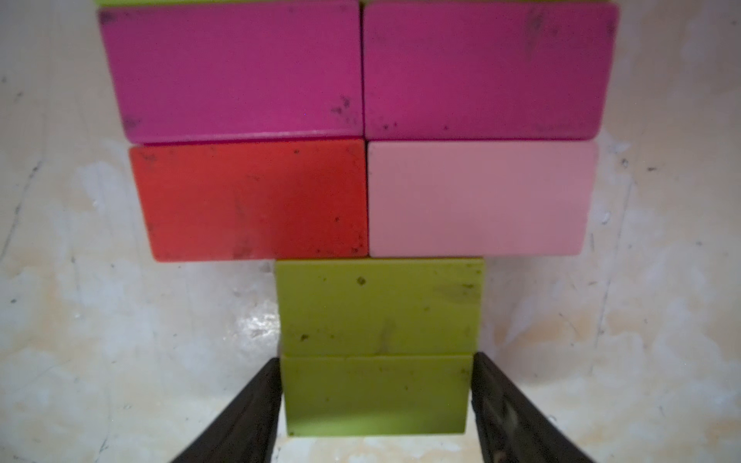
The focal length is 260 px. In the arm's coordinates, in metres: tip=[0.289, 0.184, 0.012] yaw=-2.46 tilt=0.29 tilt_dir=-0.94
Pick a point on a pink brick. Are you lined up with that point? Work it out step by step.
Pink brick: at (461, 198)
Spot straight below the gripper: (374, 375)
Offset right in the picture ≈ 0.023 m
Offset up in the picture ≈ 0.062 m
Picture right, in the arm's axes = (cos(yaw), sin(yaw)) = (cos(-2.46), sin(-2.46)) = (-0.777, -0.630)
Picture up, in the arm's axes = (-sin(yaw), cos(yaw)) = (0.630, -0.777)
Move = offset right × picture right + offset up × picture up = 0.023 × (-0.777, -0.630) + 0.062 × (0.630, -0.777) = (0.021, -0.063) m
Target = tip + move = (0.289, 0.184) + (0.021, -0.063) = (0.310, 0.121) m
Distance to move = √(0.021² + (-0.063)²) = 0.066 m
Lined up (within 0.02 m)? 0.066 ≥ 0.02, so no
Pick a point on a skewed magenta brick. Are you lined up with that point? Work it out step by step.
Skewed magenta brick: at (482, 70)
Spot straight below the gripper: (374, 375)
Offset right in the picture ≈ 0.025 m
Offset up in the picture ≈ 0.092 m
Picture right, in the arm's axes = (cos(yaw), sin(yaw)) = (cos(-2.46), sin(-2.46)) = (-0.777, -0.630)
Picture up, in the arm's axes = (-sin(yaw), cos(yaw)) = (0.630, -0.777)
Move = offset right × picture right + offset up × picture up = 0.025 × (-0.777, -0.630) + 0.092 × (0.630, -0.777) = (0.039, -0.087) m
Target = tip + move = (0.289, 0.184) + (0.039, -0.087) = (0.328, 0.097) m
Distance to move = √(0.039² + (-0.087)²) = 0.095 m
Lined up (within 0.02 m)? 0.095 ≥ 0.02, so no
